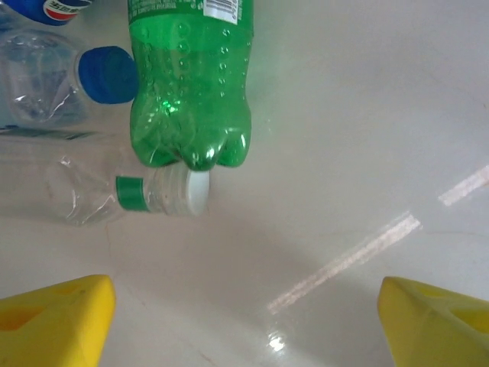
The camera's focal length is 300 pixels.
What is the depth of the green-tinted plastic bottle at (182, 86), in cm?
14.6
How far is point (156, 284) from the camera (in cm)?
25.9
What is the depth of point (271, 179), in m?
0.196
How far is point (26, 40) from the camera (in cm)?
17.3
